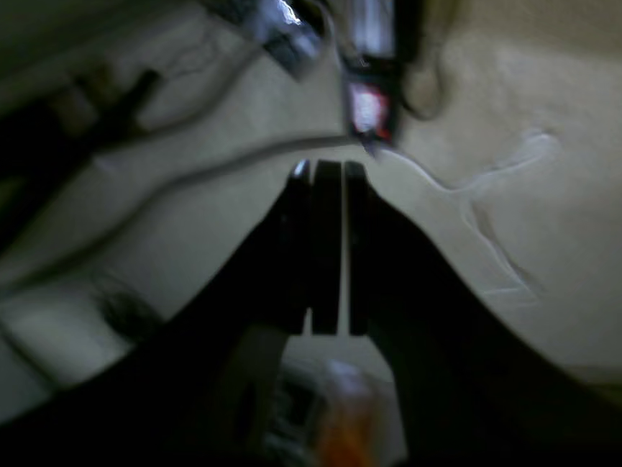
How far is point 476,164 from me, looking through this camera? 25.5 cm
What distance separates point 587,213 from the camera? 24.5 cm
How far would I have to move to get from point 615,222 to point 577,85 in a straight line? 9.6 cm
